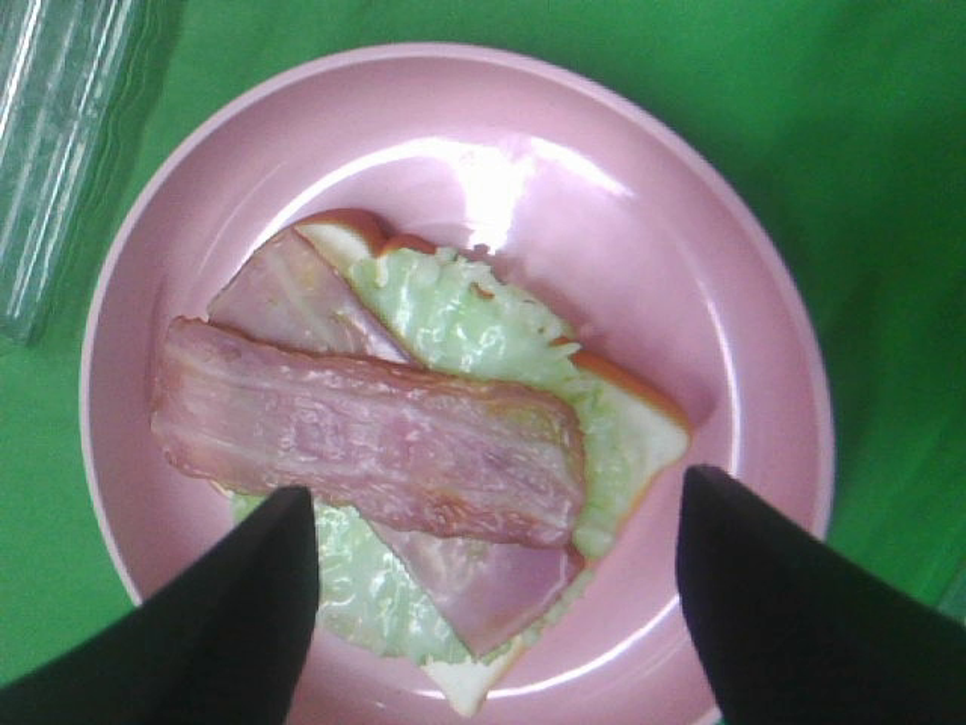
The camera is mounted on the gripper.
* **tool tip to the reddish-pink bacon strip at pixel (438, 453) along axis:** 74 millimeters
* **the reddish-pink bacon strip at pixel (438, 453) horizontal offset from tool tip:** Left by 10 millimeters
